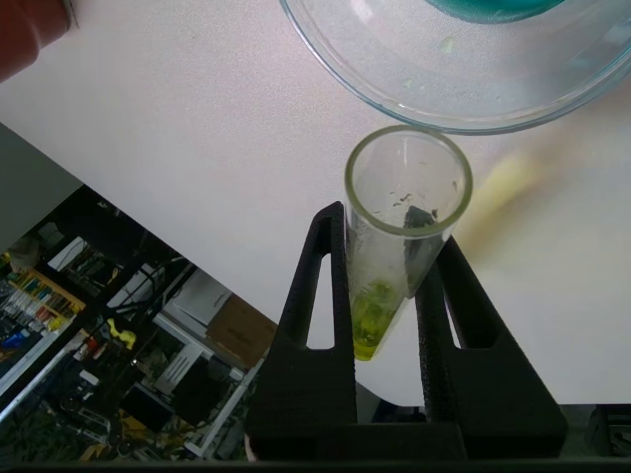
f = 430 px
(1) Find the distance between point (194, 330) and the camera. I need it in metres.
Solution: about 2.646 metres
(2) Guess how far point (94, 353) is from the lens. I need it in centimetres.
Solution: about 194.5 centimetres
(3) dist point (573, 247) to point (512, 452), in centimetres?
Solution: about 13.0 centimetres
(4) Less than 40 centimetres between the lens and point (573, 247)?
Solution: yes
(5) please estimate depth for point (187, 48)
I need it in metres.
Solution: about 0.212 metres
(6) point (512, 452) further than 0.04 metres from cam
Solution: yes
